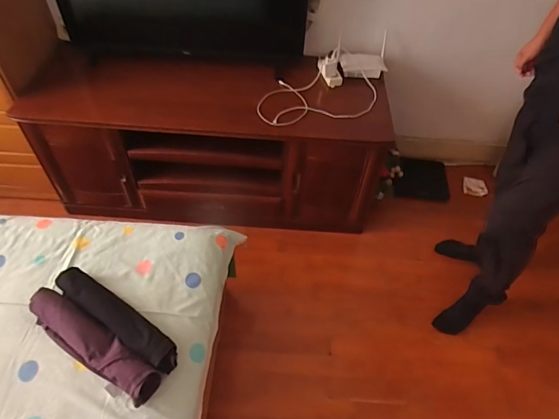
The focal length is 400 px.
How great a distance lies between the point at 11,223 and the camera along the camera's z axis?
121.6cm

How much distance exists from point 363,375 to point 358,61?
3.922 feet

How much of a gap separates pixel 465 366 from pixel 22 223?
5.169 feet

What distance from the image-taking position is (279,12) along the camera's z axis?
8.028ft

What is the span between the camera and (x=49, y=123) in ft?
4.747

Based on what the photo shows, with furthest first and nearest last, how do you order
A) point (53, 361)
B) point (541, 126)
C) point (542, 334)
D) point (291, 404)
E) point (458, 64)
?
point (458, 64)
point (542, 334)
point (291, 404)
point (541, 126)
point (53, 361)

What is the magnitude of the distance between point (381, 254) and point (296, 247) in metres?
0.372

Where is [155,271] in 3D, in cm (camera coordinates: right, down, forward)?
(-35.2, 17.7, 113.2)

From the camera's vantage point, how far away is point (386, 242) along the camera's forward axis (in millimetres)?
1791

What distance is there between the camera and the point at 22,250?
1.155 meters

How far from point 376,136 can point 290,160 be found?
32.5 cm

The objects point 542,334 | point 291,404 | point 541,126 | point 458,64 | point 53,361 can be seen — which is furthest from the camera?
point 458,64

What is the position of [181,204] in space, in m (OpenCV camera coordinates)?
(-0.436, -0.022, 1.772)

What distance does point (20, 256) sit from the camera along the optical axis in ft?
3.750

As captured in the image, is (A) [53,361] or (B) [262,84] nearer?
(A) [53,361]

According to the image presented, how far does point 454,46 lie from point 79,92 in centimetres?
160.0

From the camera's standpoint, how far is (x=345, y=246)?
5.826ft

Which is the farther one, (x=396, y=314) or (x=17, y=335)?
(x=396, y=314)

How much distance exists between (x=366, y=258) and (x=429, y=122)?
73.7cm

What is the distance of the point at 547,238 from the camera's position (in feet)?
5.811

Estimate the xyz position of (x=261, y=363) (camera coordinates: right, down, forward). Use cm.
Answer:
(-6.5, 57.0, 147.8)

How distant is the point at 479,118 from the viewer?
1.866 metres

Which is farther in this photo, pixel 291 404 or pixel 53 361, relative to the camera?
pixel 291 404
